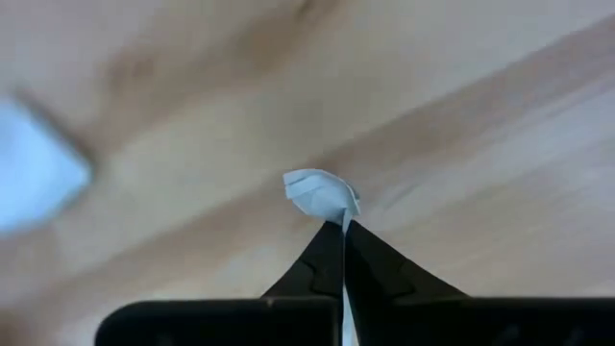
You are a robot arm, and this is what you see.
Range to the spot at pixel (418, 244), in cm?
About 13.6 cm from the camera.
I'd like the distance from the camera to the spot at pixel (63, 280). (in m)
0.128 m.
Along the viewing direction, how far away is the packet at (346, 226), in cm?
Somewhere near 9.8 cm.
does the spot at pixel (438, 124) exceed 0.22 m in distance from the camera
no
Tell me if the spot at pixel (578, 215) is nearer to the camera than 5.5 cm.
no
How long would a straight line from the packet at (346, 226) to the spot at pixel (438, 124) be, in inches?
roughly 1.9 in
